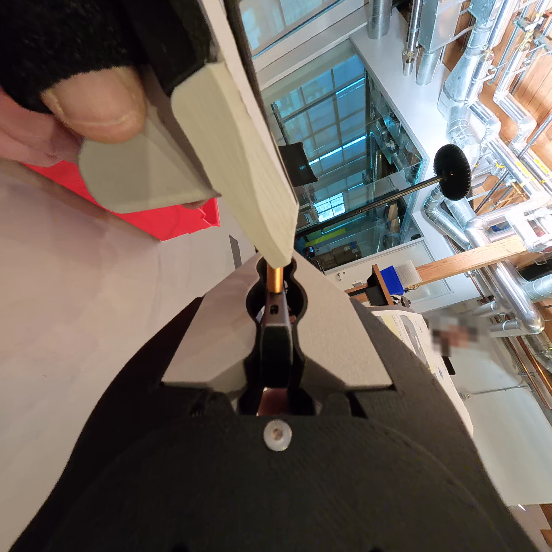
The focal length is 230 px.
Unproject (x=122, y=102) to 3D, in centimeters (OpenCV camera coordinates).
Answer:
(-3.7, -4.2, 5.6)

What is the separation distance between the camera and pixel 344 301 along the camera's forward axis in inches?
3.67

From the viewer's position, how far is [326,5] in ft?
12.46

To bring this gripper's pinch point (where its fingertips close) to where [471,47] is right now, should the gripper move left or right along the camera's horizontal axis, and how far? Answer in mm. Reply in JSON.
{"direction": "right", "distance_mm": 1946}

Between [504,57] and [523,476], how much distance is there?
528.5 cm

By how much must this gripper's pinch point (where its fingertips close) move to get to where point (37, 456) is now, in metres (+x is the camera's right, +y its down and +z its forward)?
(-0.175, 0.148, 0.018)

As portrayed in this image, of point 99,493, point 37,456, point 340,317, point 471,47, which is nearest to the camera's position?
point 99,493

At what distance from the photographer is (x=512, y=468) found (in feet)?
10.62

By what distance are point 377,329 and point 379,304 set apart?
173.6cm

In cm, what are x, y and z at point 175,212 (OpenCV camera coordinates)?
(-13.6, -8.6, 31.4)

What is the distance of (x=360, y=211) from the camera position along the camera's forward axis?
185.3cm

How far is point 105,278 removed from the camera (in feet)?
0.87

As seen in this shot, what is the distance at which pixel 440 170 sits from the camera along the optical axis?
1.78 m

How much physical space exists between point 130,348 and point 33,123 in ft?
0.80

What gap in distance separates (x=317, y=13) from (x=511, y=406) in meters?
6.90

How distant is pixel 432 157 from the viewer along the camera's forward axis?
288.0cm

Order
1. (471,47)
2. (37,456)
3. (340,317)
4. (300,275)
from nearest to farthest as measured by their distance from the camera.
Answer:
(340,317)
(300,275)
(37,456)
(471,47)

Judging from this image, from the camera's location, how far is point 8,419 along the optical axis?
163 millimetres

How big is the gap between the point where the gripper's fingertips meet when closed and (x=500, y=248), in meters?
3.19

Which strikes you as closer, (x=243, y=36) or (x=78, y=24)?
(x=78, y=24)

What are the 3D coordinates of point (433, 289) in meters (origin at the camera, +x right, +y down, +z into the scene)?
(2.492, 0.217, 3.672)

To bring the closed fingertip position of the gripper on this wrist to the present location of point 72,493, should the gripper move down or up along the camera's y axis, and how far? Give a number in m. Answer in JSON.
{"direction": "down", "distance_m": 0.057}

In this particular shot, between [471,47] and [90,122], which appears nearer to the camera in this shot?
[90,122]

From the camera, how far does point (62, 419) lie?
7.47 inches

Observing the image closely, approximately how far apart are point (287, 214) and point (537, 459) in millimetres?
5369

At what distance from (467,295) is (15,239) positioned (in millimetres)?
4473

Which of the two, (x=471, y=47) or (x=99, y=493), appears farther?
(x=471, y=47)
